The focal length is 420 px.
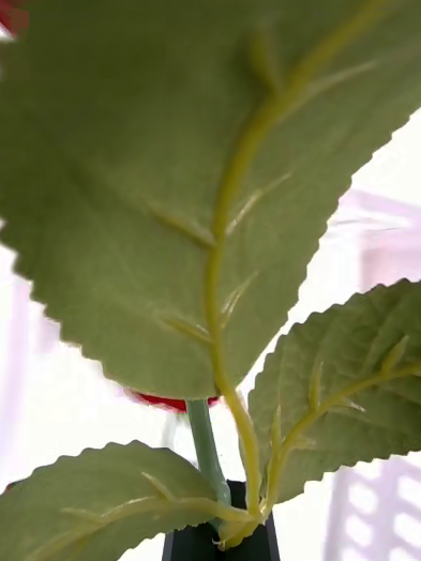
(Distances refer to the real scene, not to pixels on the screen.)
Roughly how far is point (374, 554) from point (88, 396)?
0.23 meters

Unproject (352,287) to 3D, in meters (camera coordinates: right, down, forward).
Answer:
(0.106, 0.005, 0.313)

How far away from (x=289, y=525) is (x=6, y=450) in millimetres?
207

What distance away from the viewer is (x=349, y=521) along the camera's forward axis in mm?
312

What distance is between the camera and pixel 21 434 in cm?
22.7

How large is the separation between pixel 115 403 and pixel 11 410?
56mm

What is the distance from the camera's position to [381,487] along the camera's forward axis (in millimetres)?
291

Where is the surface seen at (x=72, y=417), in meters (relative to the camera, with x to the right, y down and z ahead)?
(-0.078, 0.078, 0.237)

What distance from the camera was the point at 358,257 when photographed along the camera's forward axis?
12.37 inches

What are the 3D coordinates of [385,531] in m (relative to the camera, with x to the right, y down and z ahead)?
(0.121, 0.175, 0.286)

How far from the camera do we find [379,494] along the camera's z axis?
0.29 m

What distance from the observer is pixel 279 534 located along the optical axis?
0.989 ft

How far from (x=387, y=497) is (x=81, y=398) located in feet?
0.71

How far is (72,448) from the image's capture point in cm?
23.8

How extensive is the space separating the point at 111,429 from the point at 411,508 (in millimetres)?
201

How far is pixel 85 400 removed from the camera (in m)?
0.24

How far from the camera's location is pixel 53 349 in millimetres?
230
